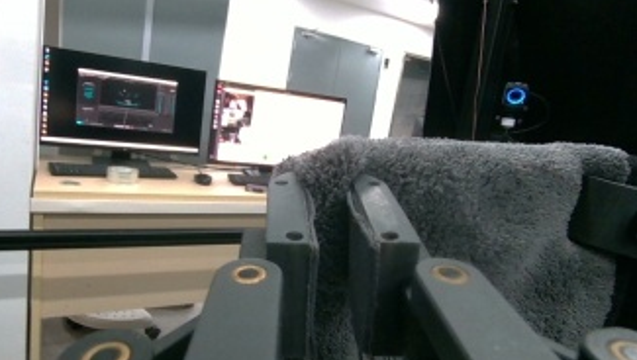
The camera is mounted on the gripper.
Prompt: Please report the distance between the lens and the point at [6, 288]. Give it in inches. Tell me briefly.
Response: Approximately 45.1 inches.

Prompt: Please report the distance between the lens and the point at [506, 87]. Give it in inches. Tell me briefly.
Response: Approximately 60.7 inches.

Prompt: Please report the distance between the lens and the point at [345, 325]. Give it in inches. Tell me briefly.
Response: Approximately 4.2 inches.

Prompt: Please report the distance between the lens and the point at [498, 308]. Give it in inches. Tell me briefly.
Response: Approximately 2.5 inches.

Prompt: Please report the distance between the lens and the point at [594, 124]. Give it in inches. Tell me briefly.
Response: Approximately 53.9 inches.

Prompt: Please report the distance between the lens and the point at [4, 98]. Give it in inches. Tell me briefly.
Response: Approximately 41.6 inches.

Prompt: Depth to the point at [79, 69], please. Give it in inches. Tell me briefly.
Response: Maybe 58.7 inches.

